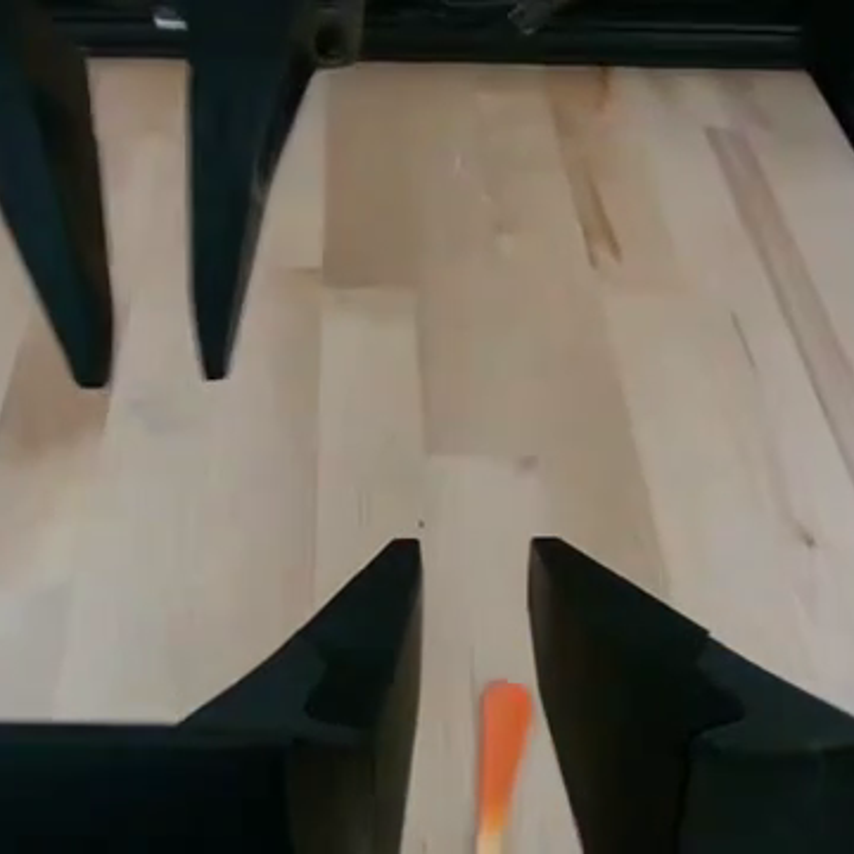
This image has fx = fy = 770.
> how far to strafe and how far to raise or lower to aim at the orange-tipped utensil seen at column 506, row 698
2.8 centimetres to the right, then 12.9 centimetres down.
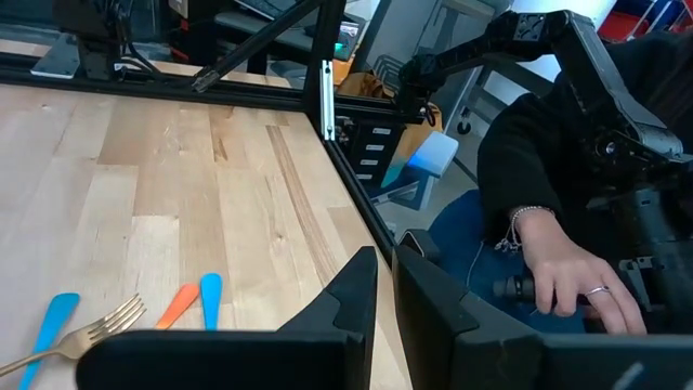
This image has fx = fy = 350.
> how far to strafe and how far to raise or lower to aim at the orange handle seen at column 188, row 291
16.3 centimetres to the left, then 14.1 centimetres down.
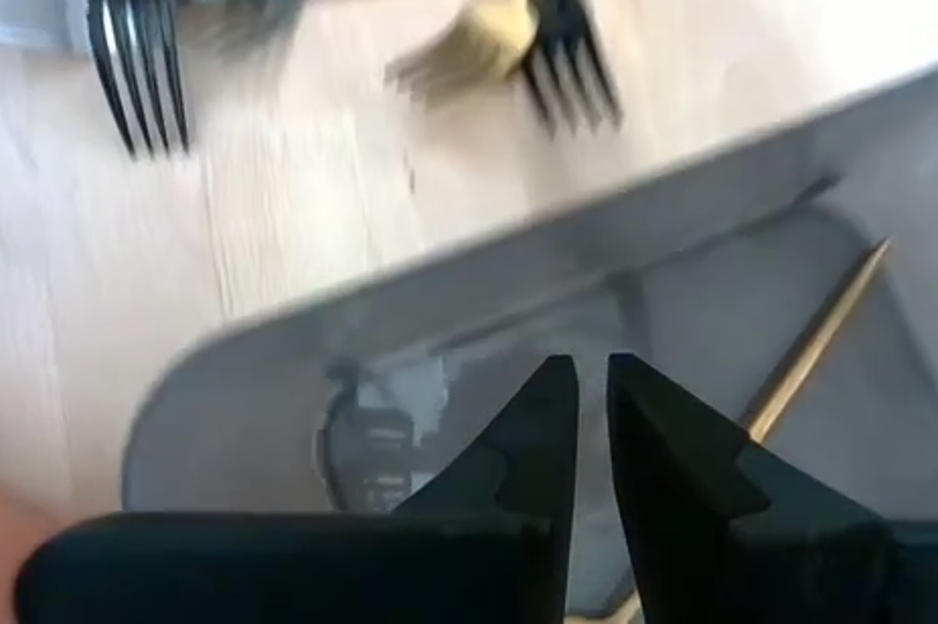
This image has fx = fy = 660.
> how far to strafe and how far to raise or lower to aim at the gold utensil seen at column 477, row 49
2.6 centimetres to the left, then 4.9 centimetres up.
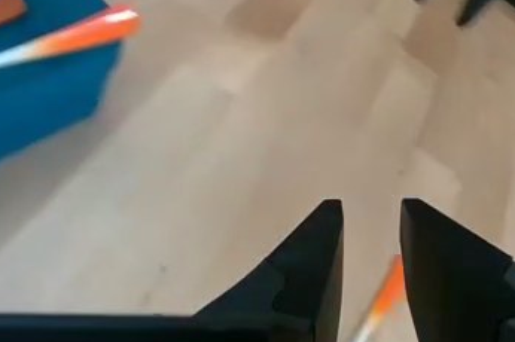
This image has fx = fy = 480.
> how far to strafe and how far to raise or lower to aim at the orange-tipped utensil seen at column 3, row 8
21.3 centimetres to the left, then 2.8 centimetres up.
